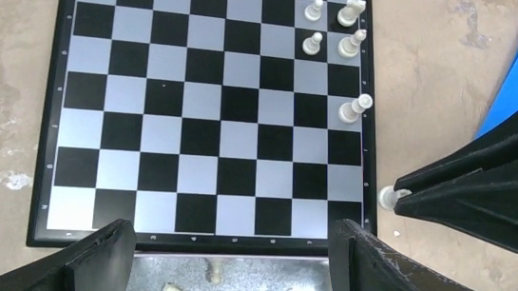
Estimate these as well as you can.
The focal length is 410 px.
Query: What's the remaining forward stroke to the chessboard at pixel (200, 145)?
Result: 157mm in the pointing direction.
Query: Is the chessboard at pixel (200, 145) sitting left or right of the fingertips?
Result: Should be left.
